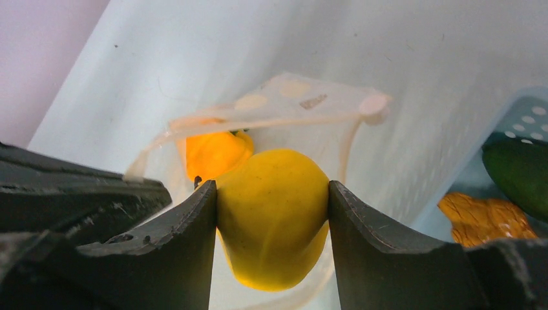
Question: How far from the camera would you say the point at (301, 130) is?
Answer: Approximately 14 inches.

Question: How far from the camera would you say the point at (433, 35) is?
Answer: Approximately 13 inches.

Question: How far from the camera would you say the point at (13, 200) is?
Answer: Approximately 4 inches.

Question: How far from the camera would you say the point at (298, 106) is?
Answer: Approximately 14 inches.

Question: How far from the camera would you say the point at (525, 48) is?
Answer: Approximately 12 inches.

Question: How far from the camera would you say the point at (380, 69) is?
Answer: Approximately 14 inches.

